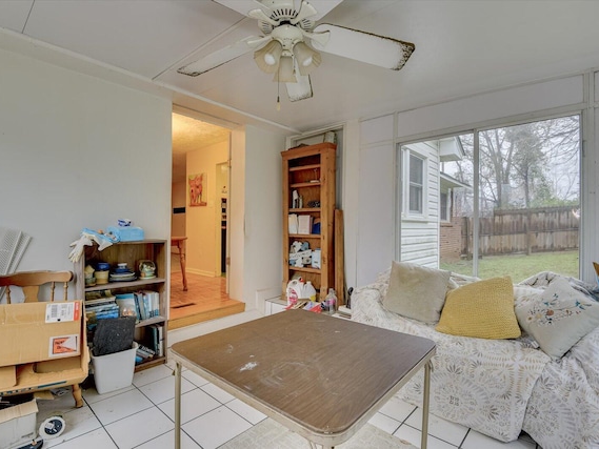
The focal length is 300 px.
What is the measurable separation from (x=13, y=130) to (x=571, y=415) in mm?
4059

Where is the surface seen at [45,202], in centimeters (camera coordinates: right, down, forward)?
(-204, -18, 235)

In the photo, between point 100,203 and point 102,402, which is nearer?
point 102,402

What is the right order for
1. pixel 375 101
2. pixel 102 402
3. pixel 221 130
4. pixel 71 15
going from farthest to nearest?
pixel 221 130 > pixel 375 101 > pixel 102 402 > pixel 71 15

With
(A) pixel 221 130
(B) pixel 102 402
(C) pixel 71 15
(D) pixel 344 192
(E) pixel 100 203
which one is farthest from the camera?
(A) pixel 221 130

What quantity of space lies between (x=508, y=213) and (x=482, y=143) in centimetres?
72

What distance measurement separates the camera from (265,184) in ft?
13.7

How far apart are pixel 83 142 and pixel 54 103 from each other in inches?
13.5

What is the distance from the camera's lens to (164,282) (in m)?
2.83

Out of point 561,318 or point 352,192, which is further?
point 352,192

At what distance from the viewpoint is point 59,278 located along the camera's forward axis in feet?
7.46

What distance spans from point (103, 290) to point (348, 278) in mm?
2642

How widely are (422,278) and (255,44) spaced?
219 cm

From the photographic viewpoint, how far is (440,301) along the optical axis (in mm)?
2492

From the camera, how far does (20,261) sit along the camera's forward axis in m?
2.24

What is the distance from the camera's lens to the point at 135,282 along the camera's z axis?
8.55 feet

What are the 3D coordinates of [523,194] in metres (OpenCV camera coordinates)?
(2.05, -0.28, 2.82)

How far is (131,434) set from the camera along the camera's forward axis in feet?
5.98

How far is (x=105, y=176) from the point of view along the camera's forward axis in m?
2.67

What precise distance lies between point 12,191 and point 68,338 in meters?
1.19

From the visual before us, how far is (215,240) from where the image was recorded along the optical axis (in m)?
5.63

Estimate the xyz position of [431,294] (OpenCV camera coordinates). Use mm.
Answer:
(1086, 585, 2521)
